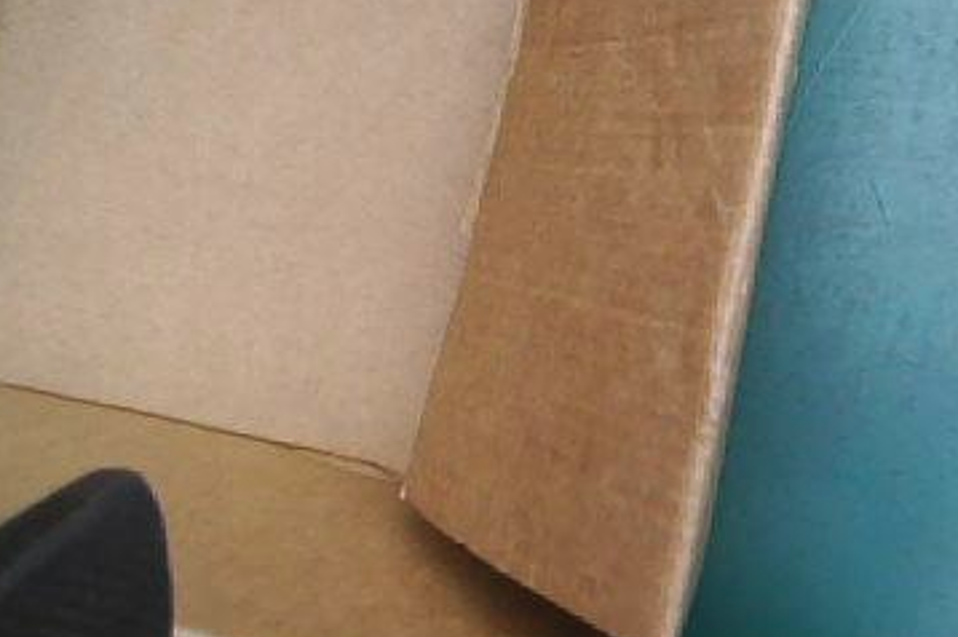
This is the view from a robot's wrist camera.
Operator: How far apart are the jaw tips and the box near (314,172)? I need it in cm.
Robot: around 23.8 cm
